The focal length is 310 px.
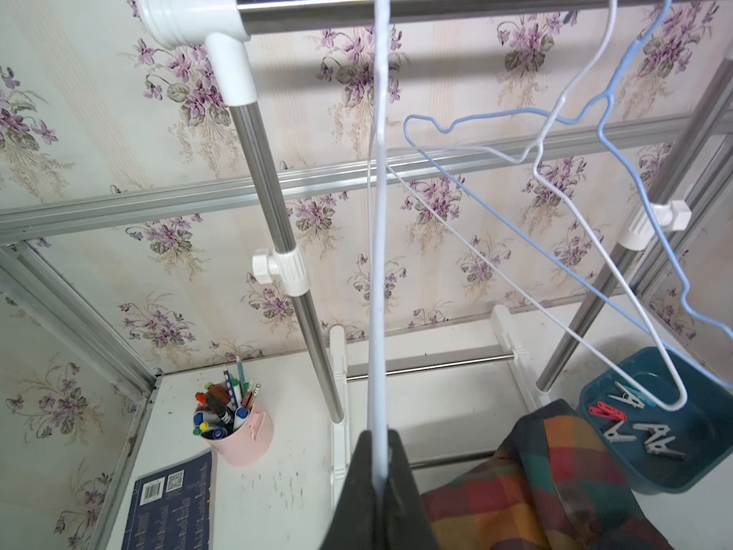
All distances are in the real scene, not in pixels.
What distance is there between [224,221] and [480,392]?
0.541m

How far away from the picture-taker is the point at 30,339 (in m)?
0.481

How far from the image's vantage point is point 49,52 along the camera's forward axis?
13.09 inches

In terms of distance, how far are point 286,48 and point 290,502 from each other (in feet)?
1.989

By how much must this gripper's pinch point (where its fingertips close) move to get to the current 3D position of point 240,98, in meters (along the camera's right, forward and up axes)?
(-0.080, 0.093, 0.149)

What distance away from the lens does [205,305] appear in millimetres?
583

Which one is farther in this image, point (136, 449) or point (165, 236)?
point (136, 449)

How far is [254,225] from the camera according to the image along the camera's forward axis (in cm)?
49.9

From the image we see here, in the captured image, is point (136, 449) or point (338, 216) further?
point (136, 449)

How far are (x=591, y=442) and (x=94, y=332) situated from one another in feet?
2.530

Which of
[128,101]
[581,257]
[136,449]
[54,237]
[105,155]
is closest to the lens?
[128,101]

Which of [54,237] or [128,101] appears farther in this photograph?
[54,237]

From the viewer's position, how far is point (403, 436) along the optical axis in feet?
1.825

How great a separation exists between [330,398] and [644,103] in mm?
667

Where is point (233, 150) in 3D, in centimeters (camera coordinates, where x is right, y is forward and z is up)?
(-17.8, 42.4, 15.8)

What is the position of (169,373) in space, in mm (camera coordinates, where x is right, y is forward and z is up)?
(-422, 689, -198)

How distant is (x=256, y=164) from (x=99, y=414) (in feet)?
2.051

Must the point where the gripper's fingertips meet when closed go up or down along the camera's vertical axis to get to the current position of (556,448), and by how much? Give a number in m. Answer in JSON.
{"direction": "down", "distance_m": 0.148}

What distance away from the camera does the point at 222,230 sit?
495 millimetres

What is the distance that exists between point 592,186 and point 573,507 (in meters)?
0.508

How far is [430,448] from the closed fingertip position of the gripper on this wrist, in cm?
51.1

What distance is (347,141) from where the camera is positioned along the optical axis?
0.444 meters

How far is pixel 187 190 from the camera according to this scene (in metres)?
0.426

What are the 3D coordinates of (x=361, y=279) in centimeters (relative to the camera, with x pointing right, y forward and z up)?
(-0.9, 60.6, -0.8)

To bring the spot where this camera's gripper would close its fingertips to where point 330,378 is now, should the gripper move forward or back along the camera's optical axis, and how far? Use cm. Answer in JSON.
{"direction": "forward", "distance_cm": 33.1}

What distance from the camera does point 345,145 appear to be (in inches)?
17.59

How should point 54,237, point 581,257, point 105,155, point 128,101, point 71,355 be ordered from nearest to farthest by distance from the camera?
point 128,101
point 105,155
point 54,237
point 71,355
point 581,257
